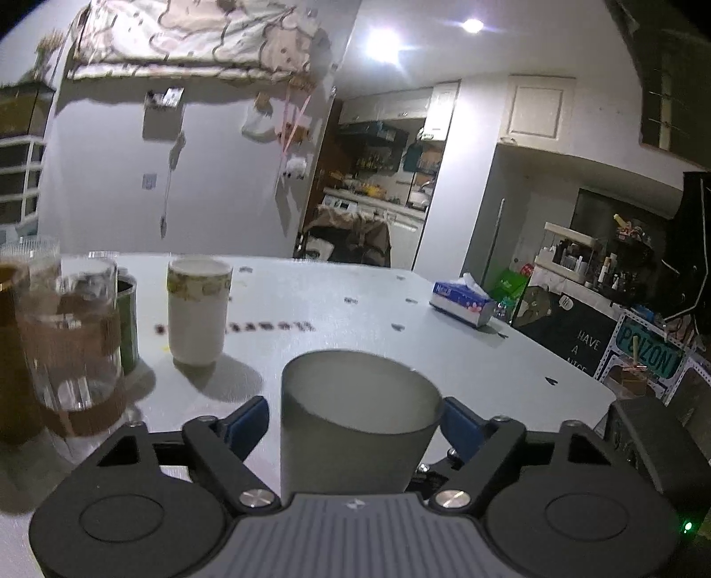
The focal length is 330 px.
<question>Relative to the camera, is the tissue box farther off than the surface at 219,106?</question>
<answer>Nope</answer>
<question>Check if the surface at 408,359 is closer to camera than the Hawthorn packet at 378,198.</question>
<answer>The camera can't see the Hawthorn packet from here.</answer>
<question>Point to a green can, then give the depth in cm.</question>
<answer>126,324, 25 cm</answer>
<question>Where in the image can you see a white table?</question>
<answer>337,293</answer>
